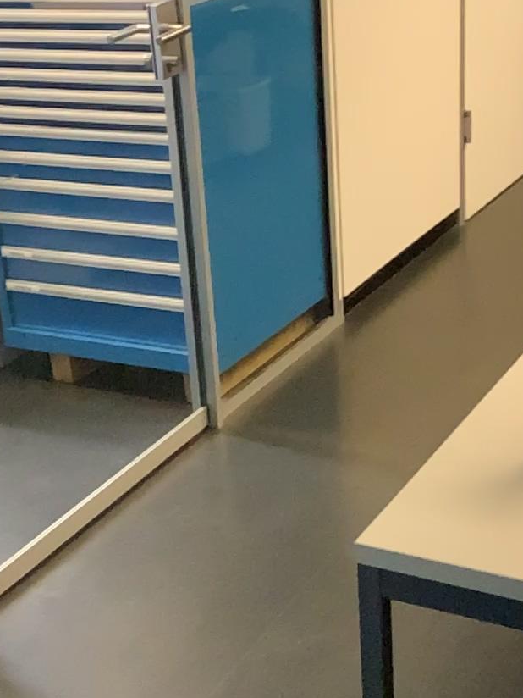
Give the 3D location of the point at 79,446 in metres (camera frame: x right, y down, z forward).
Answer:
(-0.47, 0.25, 3.49)

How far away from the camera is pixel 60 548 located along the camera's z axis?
9.84 ft

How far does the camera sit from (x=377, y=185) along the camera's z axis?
4.33m

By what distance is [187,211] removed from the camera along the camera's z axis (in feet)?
11.0

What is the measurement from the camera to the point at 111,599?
2.80 meters

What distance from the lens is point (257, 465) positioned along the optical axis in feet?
10.9

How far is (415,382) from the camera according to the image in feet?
12.3

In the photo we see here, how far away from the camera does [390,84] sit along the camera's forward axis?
4328 millimetres

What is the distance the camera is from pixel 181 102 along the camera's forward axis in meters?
3.25

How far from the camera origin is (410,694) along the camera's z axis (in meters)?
2.37
